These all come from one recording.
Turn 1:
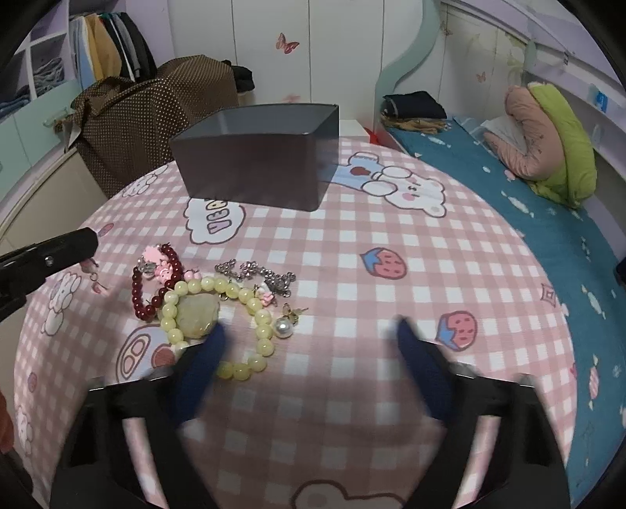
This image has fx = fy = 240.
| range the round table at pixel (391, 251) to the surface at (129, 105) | 32.3 inches. |
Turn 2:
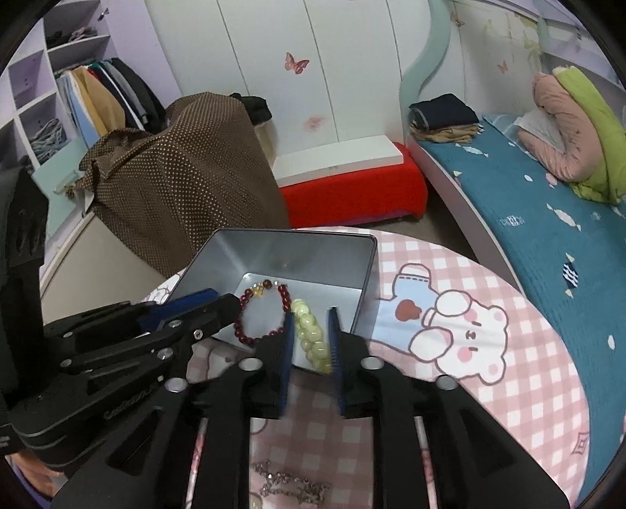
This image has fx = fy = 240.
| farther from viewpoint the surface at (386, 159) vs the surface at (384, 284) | The surface at (386, 159). |
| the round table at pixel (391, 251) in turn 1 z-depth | 6.6 inches. |
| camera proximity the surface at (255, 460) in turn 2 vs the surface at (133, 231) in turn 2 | The surface at (255, 460) in turn 2. |
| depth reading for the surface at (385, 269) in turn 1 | 6.2 inches. |
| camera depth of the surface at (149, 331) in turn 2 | 4.8 inches. |
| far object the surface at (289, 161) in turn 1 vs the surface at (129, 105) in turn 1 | The surface at (129, 105) in turn 1. |
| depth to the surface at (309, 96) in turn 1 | 45.8 inches. |
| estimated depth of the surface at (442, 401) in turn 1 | 2.5 inches. |
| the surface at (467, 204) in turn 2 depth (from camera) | 26.8 inches. |
